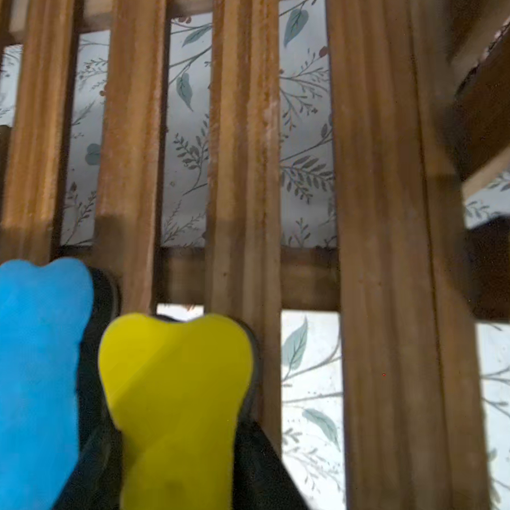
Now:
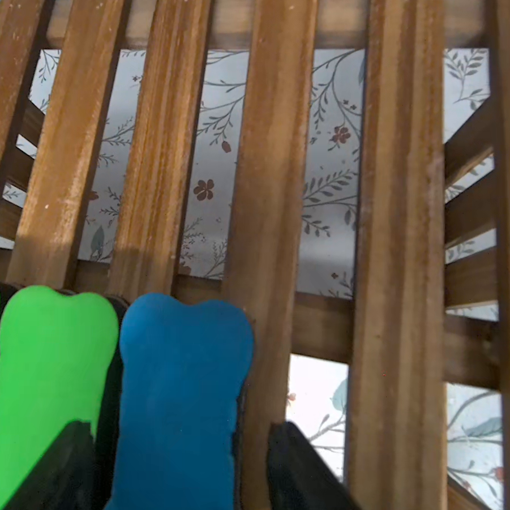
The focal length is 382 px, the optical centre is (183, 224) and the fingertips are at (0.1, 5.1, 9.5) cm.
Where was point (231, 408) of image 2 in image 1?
[74, 352]
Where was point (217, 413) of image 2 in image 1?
[64, 359]
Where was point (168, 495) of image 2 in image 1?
[24, 435]
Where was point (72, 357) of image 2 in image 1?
out of view
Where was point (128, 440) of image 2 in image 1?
out of view
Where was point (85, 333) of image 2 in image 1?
out of view
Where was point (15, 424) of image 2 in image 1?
out of view
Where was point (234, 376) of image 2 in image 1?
[77, 323]
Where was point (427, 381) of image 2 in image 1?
[267, 310]
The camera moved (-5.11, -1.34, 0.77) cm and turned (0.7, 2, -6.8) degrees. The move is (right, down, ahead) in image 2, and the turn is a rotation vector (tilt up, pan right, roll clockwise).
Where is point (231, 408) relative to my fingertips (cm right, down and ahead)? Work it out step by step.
Match in image 1: (74, 352)
Lens distortion: small
Without the rotation = (74, 352) rotated by (-0.7, -2, 6.8) degrees = (44, 344)
Parallax in x = 44 - 231 = -187 px
Pixels from centre = 44 - 183 = -139 px
Depth = (focal length * move right - pixels from centre * move ahead) / parallax = (382 * (-5.11) - (-139) * 0.77) / (-187) = (-1952.02 - (-107.03)) / (-187) = -1844.99 / (-187) = 9.9 cm
Right of the camera: about 1.2 cm
Down from the camera: about 4.4 cm
Offset = (right, down, depth) - fingertips = (1.2, 4.4, 9.9) - (0.1, 5.1, 9.5) = (1.1, -0.7, 0.4) cm
Is that point where the fingertips would close? maybe
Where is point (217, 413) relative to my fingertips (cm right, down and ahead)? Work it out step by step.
Match in image 1: (64, 359)
Lens distortion: small
Without the rotation = (64, 359) rotated by (-0.7, -2, 6.8) degrees = (33, 350)
Parallax in x = 33 - 217 = -184 px
Pixels from centre = 33 - 183 = -150 px
Depth = (focal length * move right - pixels from centre * move ahead) / parallax = (382 * (-5.11) - (-150) * 0.77) / (-184) = (-1952.02 - (-115.5)) / (-184) = -1836.52 / (-184) = 10.0 cm
Right of the camera: about 0.9 cm
Down from the camera: about 4.6 cm
Offset = (right, down, depth) - fingertips = (0.9, 4.6, 10.0) - (0.1, 5.1, 9.5) = (0.8, -0.5, 0.5) cm
Is that point where the fingertips would close? maybe
